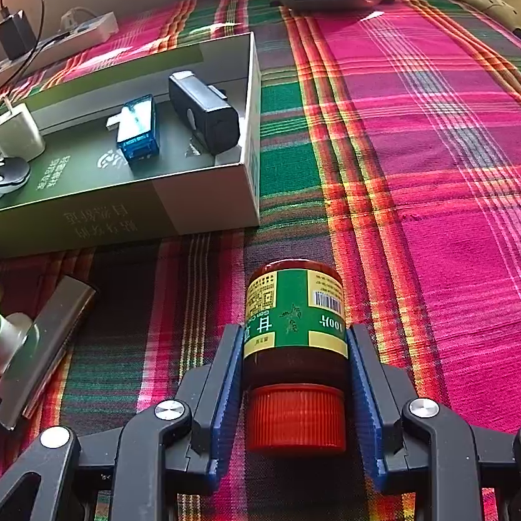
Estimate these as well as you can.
Q: How much jaw opening does the red-capped bottle require?
A) 7 mm B) 14 mm C) 28 mm D) 4 mm
A: C
Q: How far back from the lens is the red-capped bottle?
A) 49 mm B) 96 mm
A: B
Q: How far does the camera sit from the white charger?
A) 150 mm B) 220 mm
A: B
